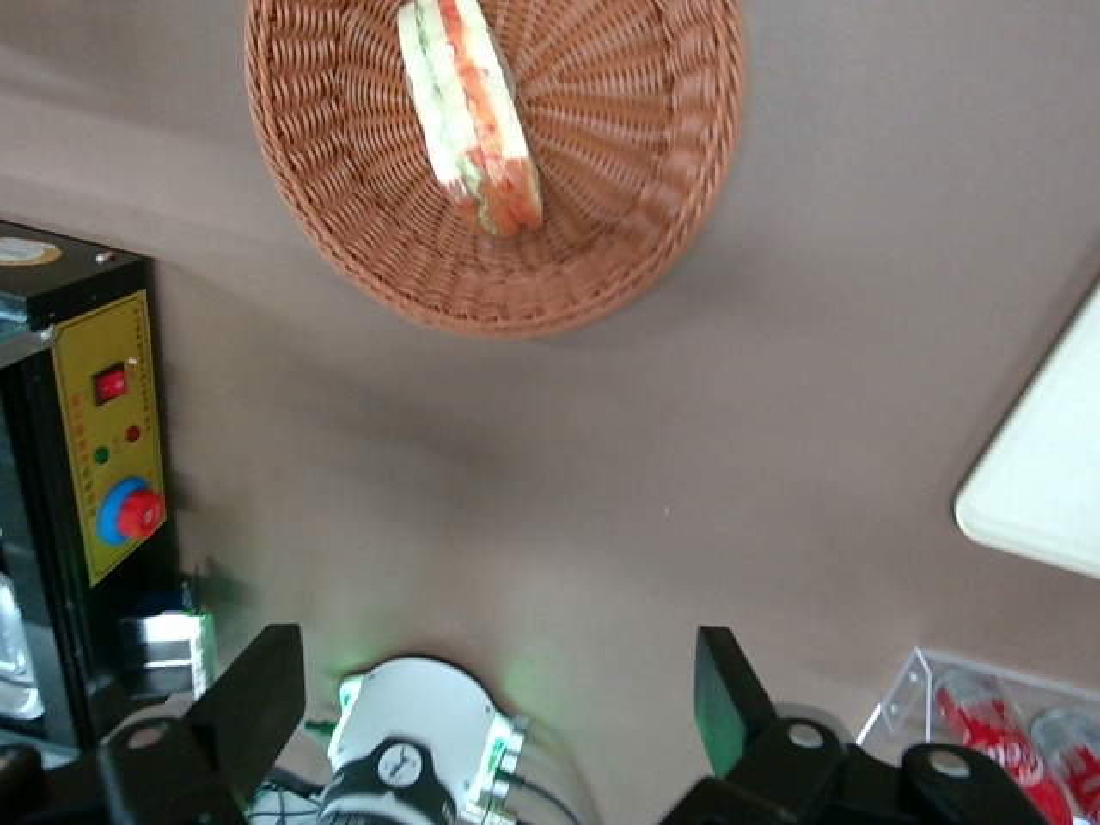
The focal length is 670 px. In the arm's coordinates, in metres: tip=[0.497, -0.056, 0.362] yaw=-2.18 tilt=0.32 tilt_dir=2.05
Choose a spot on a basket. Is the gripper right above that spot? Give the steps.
Basket: at (672, 189)
Spot straight below the gripper: (602, 303)
Error right in the picture: about 0.041 m
Error up in the picture: about 0.069 m
Picture right, in the arm's axes = (cos(yaw), sin(yaw)) = (cos(-2.18), sin(-2.18)) = (-0.572, -0.820)
Picture up, in the arm's axes = (-sin(yaw), cos(yaw)) = (0.820, -0.572)
Move = error right * picture right + error up * picture up = 0.041 * (-0.572, -0.820) + 0.069 * (0.820, -0.572) = (0.033, -0.073) m
Target = tip + move = (0.497, -0.056) + (0.033, -0.073) = (0.530, -0.129) m
Distance to move = sqrt(0.033^2 + (-0.073)^2) = 0.080 m
Lined up (within 0.02 m)? 0.080 >= 0.02, so no
